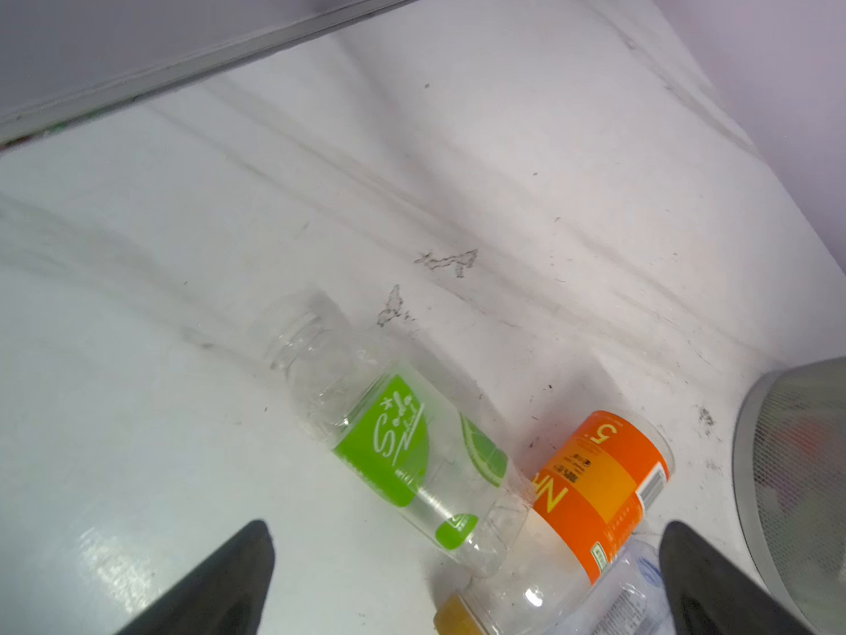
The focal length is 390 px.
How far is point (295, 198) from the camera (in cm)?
24.4
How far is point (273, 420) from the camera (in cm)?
21.2
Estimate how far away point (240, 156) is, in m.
0.237
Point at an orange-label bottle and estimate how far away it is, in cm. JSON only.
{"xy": [599, 484], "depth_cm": 21.1}
